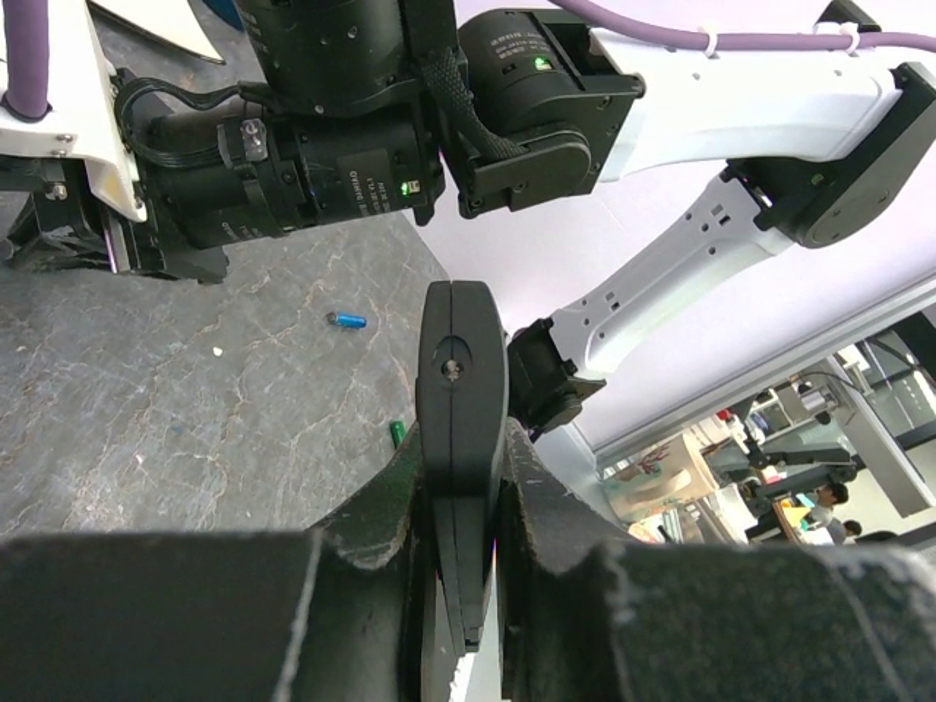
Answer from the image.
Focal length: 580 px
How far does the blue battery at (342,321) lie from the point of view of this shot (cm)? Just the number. 50.4
